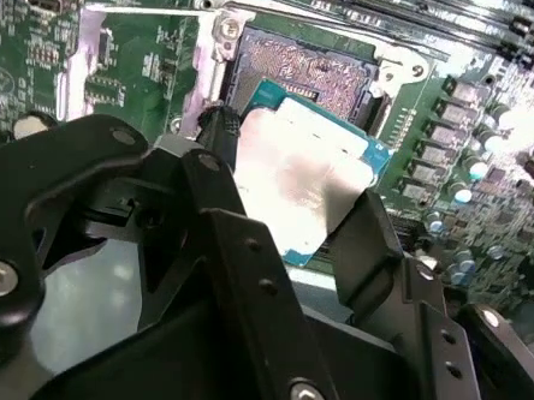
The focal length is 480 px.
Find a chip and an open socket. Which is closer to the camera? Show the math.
Chip: at (301, 179), depth ≈ 15.0 cm
Open socket: at (308, 69), depth ≈ 20.6 cm
Depths: 15.0 < 20.6
Answer: chip
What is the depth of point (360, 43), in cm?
20.1
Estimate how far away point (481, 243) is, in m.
0.25
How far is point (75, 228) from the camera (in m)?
0.10
